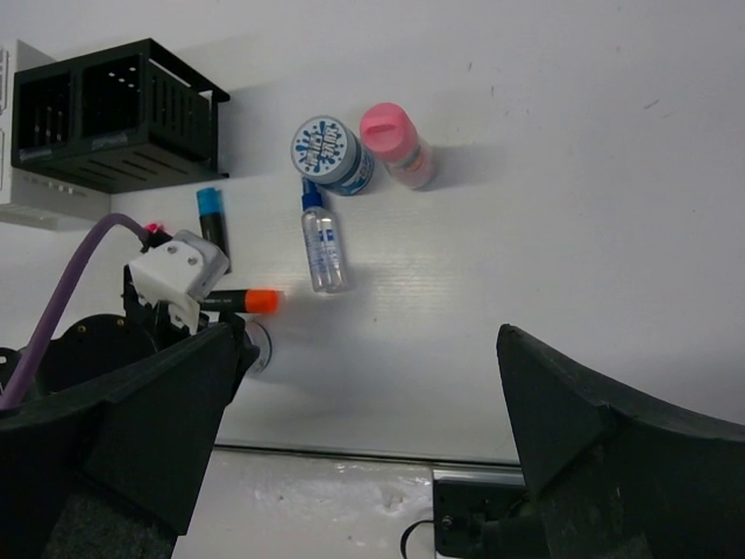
<question>How far does the arm still need to advance before the fingertips are even with the pink stick at x=396, y=142?
a: 4 inches
b: 9 inches</question>
<answer>b: 9 inches</answer>
<question>Which way is the pink stick at x=396, y=142 from the gripper, left or right?
a: right
b: left</question>
<answer>a: right</answer>
